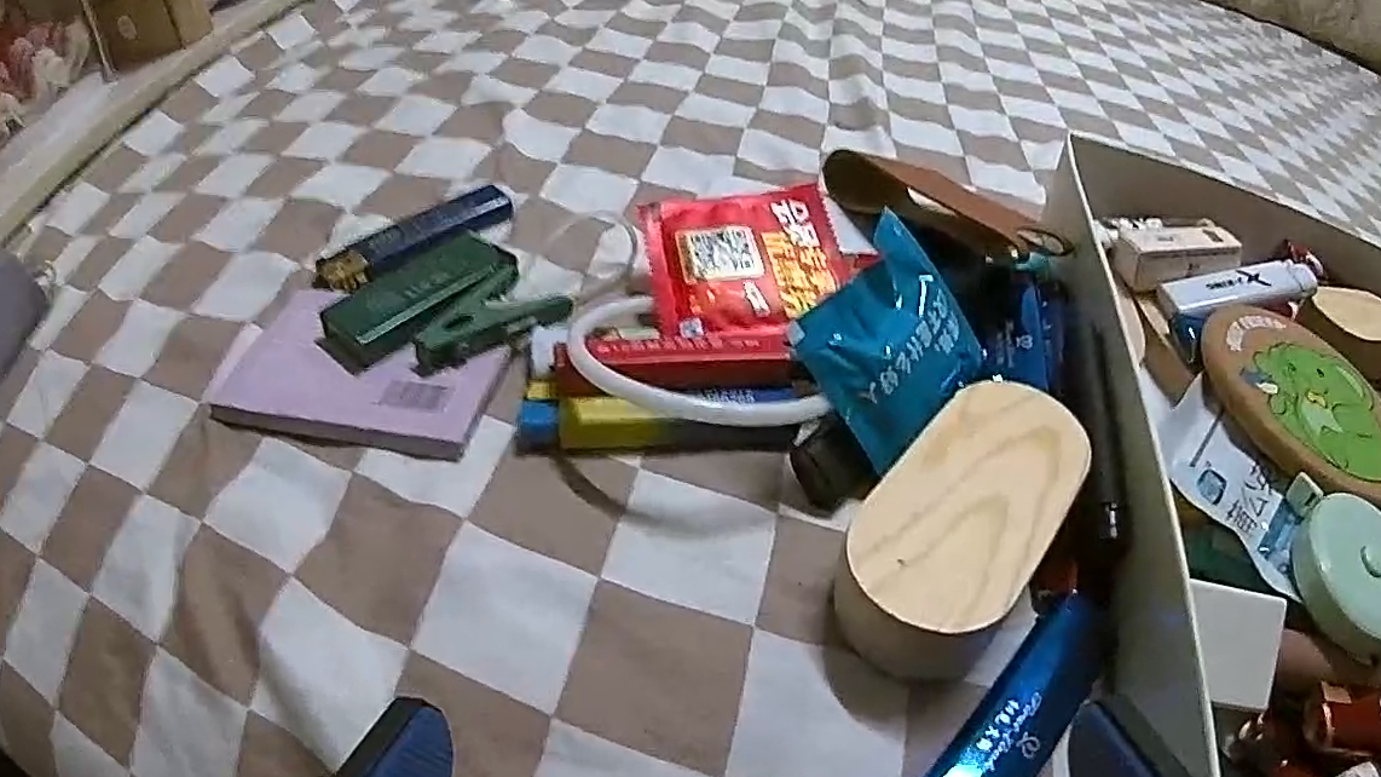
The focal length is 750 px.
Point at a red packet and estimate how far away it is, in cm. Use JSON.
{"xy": [737, 265], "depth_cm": 23.4}
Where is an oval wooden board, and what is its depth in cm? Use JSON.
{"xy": [945, 544], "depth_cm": 16.6}
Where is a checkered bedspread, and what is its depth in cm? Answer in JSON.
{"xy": [172, 610], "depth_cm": 15.6}
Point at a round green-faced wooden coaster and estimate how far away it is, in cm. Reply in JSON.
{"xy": [1294, 397], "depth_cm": 19.9}
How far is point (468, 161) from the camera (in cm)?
29.7
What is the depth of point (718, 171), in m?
0.311
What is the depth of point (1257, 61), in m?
0.583
